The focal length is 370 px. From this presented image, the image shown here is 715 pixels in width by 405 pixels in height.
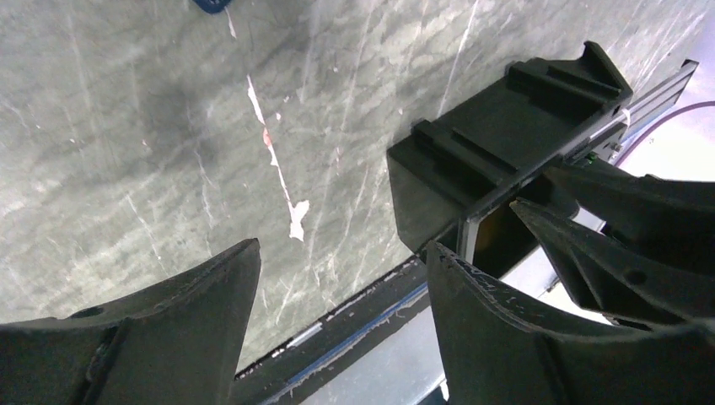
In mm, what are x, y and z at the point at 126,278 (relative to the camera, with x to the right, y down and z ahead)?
(-113, 36, 177)

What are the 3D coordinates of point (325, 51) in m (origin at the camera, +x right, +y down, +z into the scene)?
(-0.014, -0.072, 0.170)

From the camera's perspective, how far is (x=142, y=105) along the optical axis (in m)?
0.14

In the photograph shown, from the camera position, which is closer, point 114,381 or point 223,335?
point 114,381

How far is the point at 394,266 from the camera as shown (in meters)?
0.34

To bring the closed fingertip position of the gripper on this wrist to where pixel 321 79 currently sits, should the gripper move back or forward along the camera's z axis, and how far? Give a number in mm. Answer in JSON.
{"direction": "forward", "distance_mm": 28}

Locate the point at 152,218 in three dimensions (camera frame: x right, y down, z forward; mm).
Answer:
(-94, 7, 167)

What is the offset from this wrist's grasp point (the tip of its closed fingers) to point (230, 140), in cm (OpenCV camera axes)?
(-5.2, -4.7, 1.8)

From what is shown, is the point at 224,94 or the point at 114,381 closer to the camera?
the point at 114,381

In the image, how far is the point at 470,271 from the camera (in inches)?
4.23

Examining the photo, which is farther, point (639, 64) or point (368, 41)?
point (639, 64)

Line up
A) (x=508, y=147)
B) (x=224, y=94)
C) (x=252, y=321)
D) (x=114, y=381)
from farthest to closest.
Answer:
(x=252, y=321), (x=508, y=147), (x=224, y=94), (x=114, y=381)

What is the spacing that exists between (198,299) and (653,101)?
65.6 cm

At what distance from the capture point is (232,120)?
162 millimetres

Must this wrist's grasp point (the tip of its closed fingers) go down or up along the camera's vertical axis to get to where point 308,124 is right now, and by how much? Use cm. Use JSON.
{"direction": "up", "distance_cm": 5.9}

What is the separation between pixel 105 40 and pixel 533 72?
0.24 metres

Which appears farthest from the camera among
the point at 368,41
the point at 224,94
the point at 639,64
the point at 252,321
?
the point at 639,64

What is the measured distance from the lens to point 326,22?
0.531ft

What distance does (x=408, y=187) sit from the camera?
0.766 ft

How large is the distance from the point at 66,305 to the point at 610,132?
0.57m

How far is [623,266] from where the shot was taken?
17.8 cm

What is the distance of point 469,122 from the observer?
9.19 inches

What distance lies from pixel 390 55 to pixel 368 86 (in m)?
0.02

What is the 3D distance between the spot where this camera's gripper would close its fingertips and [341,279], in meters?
0.15

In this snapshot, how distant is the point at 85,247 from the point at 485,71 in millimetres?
252

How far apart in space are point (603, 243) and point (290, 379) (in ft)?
0.92

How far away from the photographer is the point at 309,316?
30.0 cm
